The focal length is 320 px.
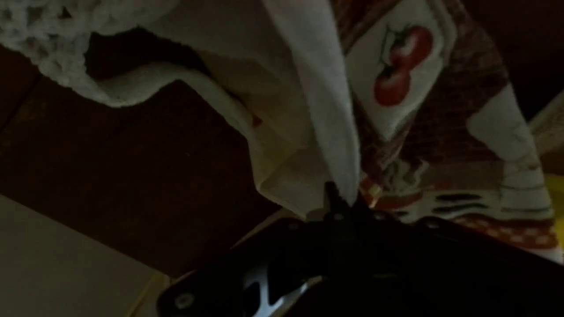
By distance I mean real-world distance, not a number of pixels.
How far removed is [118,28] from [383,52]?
0.127 metres

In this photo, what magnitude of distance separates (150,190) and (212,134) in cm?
10.8

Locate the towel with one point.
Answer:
[328,101]

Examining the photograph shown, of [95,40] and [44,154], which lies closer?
[95,40]

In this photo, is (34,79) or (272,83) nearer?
(272,83)

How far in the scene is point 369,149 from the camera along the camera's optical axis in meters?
0.188

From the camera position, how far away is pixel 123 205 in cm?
33.5

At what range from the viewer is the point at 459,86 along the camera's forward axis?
0.576ft

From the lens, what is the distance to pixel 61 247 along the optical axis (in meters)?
1.405

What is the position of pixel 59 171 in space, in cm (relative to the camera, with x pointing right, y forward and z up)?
(-21.2, 30.4, -1.0)

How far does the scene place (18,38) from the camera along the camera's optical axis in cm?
15.5

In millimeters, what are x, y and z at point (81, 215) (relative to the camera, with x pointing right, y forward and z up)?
(-223, 356, -60)

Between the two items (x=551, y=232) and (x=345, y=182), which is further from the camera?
(x=551, y=232)

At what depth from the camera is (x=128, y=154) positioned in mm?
280

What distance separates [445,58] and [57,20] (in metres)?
0.186

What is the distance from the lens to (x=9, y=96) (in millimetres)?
246

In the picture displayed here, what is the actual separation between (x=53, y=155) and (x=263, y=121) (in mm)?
204

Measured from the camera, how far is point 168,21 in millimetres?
162
